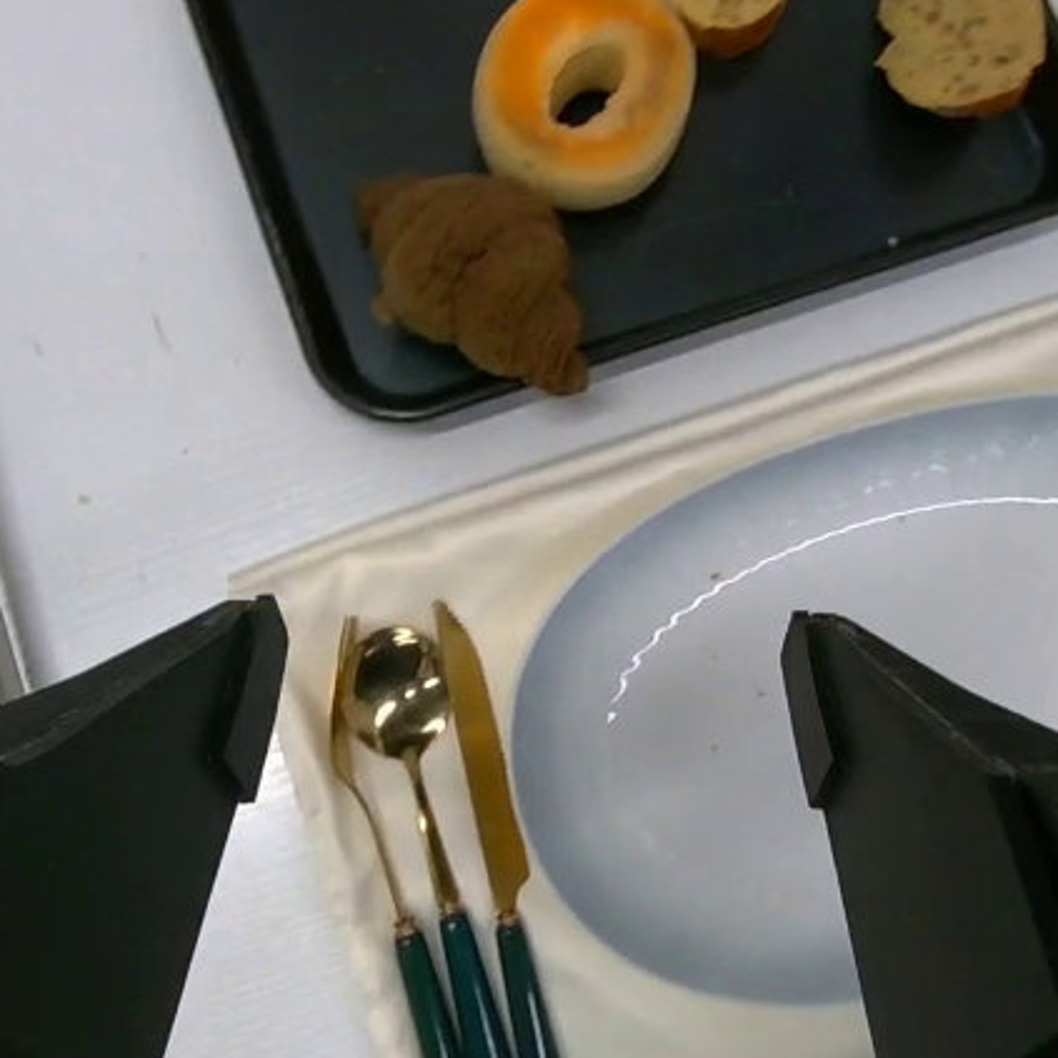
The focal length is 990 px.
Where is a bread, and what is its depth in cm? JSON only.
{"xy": [476, 271], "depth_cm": 33.3}
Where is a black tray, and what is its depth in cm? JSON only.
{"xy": [819, 163], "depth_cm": 41.4}
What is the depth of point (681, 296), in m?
0.40
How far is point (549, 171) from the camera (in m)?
0.37
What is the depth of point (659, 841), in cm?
34.7
